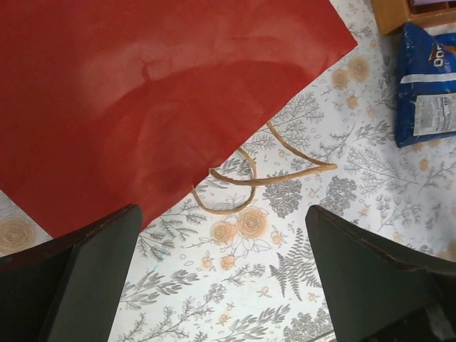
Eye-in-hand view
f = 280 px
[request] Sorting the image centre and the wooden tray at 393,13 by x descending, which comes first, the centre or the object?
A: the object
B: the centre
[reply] A
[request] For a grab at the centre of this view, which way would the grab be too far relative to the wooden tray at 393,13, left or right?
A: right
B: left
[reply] B
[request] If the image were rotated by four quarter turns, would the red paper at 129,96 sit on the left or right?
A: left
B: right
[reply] A
